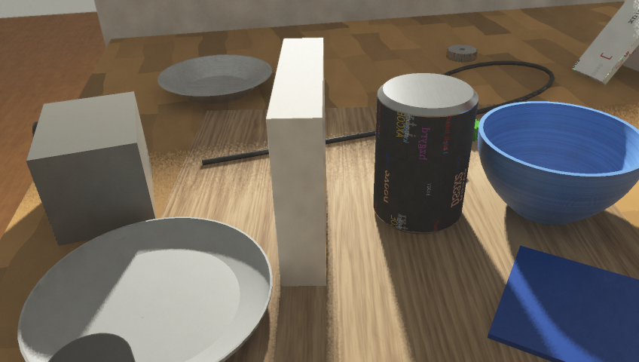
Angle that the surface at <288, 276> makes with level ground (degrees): 90
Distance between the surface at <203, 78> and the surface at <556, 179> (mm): 489
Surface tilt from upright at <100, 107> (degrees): 90
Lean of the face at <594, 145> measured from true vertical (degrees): 21
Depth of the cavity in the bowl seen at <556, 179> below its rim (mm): 64
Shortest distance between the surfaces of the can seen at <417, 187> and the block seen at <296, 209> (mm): 40
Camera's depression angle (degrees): 33
